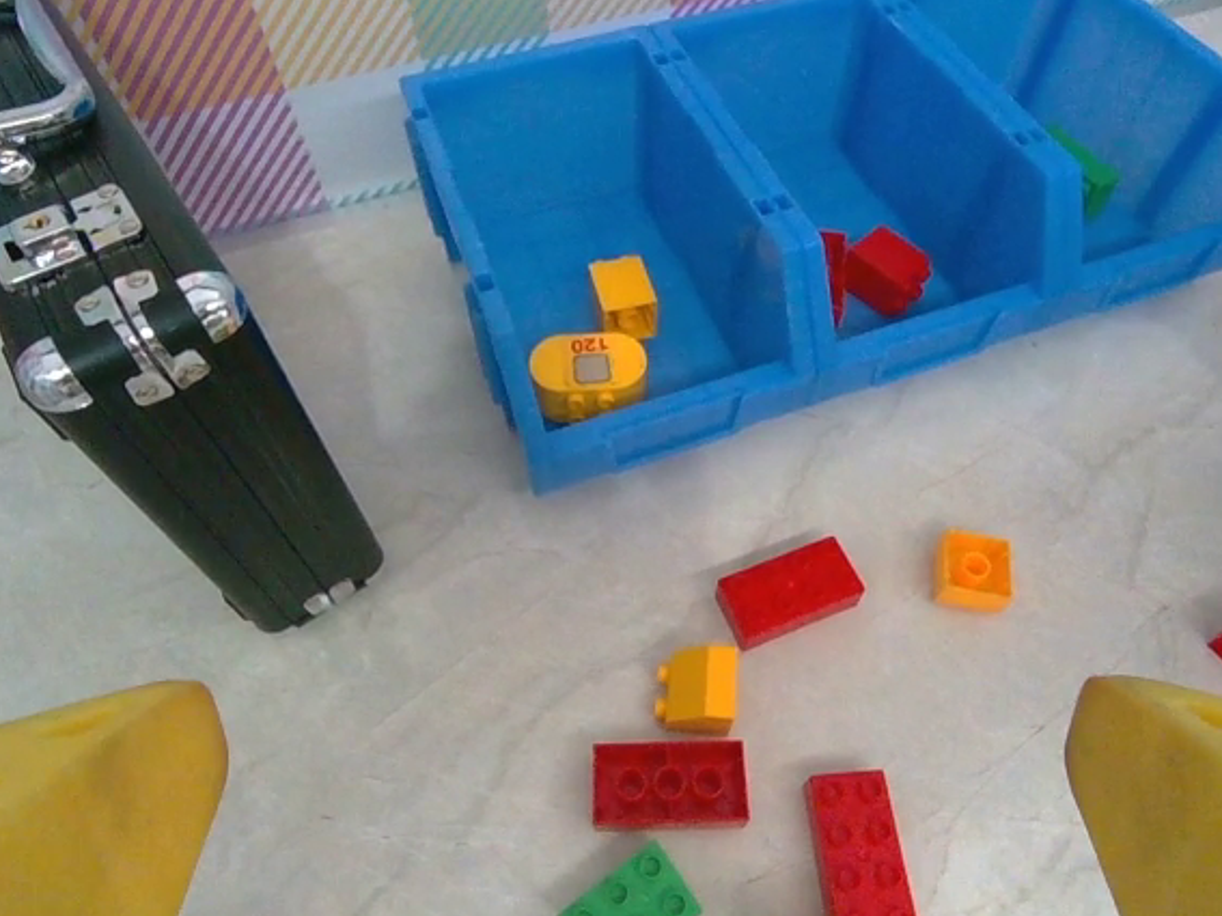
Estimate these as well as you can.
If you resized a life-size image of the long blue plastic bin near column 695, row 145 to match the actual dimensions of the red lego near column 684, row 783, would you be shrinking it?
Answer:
Yes.
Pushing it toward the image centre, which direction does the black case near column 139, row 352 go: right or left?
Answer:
Right.
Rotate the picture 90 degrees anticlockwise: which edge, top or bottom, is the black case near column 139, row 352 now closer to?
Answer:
Bottom.
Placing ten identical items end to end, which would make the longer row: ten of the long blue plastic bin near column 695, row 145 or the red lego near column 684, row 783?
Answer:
The long blue plastic bin.
